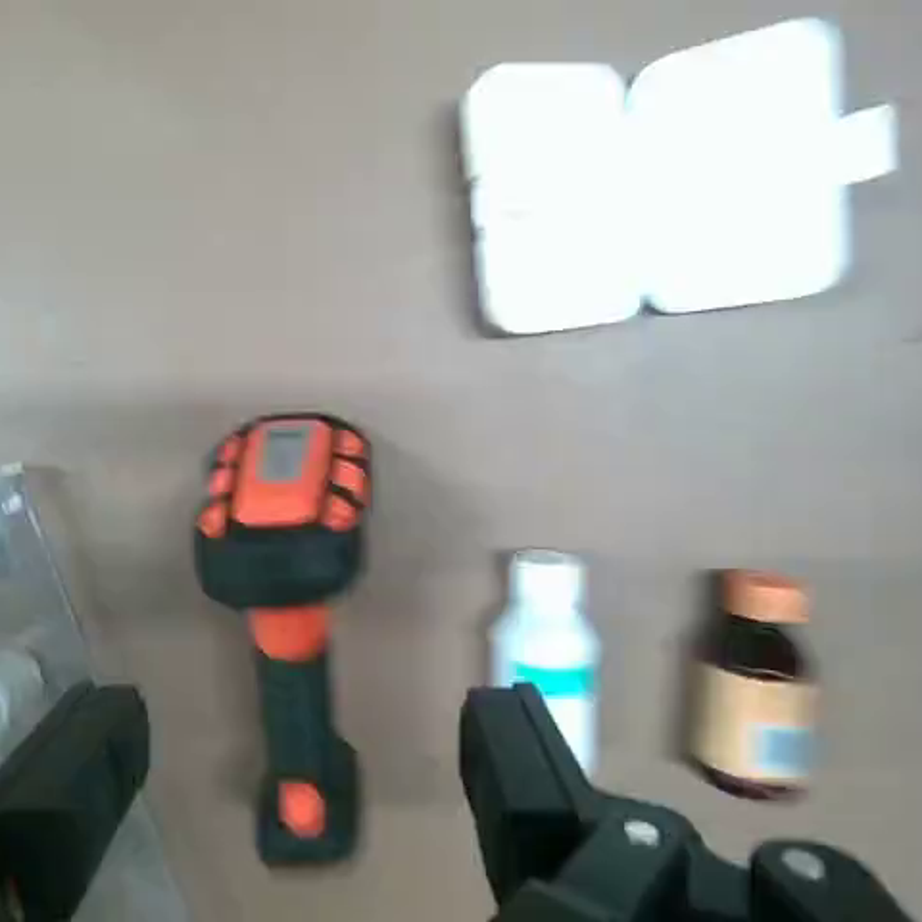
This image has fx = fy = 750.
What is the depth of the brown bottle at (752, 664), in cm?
34.0
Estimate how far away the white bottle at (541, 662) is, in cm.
33.4
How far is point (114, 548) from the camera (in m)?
0.375
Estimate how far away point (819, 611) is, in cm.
36.1
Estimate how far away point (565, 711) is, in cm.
33.1
